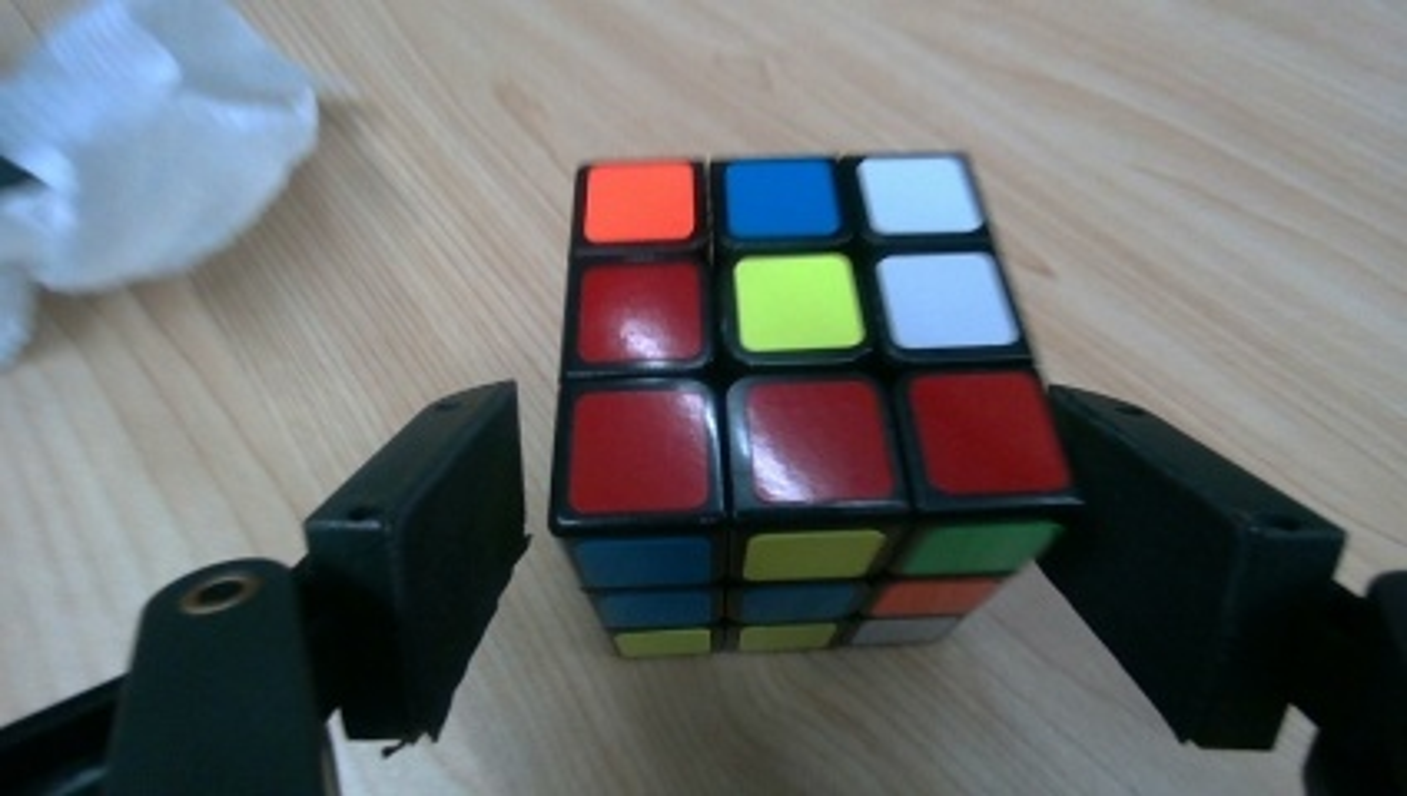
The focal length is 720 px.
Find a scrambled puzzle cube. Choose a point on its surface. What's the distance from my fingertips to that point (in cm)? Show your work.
Where the fingertips would meet: pixel (759, 439), depth ~ 11.2 cm
Scrambled puzzle cube: pixel (814, 485), depth ~ 6.4 cm
Ahead = object depth - fingertip depth = 6.4 - 11.2 = -4.8 cm
Right of the fingertips ~ 0.1 cm
Down from the fingertips ~ 0.1 cm
Total distance = sqrt(ahead**2 + right**2 + down**2) = sqrt((-4.8)**2 + 0.1**2 + 0.1**2) = 4.8 cm
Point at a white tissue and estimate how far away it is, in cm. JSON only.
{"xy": [157, 111], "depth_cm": 13.9}
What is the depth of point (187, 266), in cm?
16.8
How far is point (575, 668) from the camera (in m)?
0.119
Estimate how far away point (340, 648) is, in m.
0.066
